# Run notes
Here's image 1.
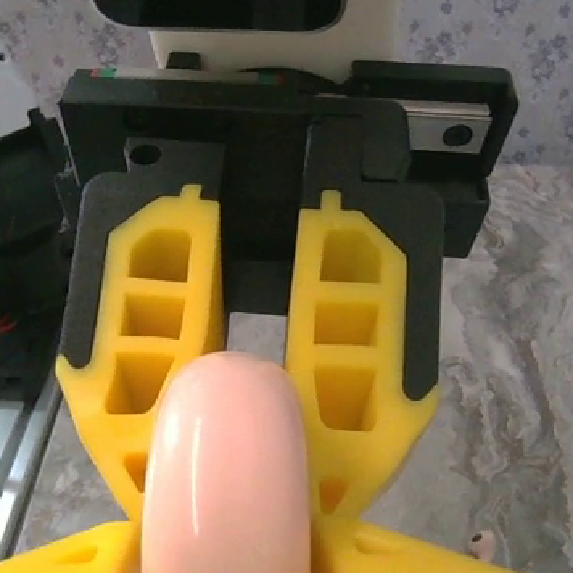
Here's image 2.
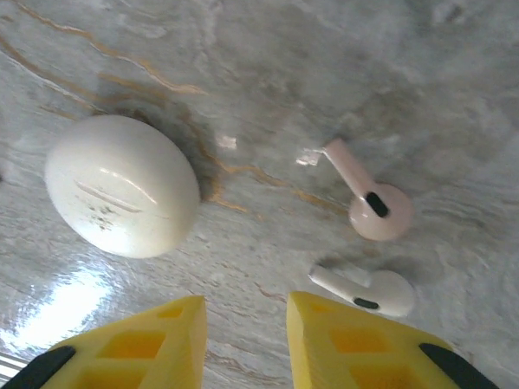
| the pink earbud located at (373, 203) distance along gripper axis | 0.015 m |
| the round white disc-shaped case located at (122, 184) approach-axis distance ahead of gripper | 0.015 m |
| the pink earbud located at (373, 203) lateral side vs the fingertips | right |
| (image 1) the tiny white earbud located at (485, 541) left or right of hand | right |
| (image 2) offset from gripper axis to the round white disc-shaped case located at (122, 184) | left by 0.034 m / up by 0.031 m |
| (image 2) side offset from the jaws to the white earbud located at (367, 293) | right by 0.039 m |
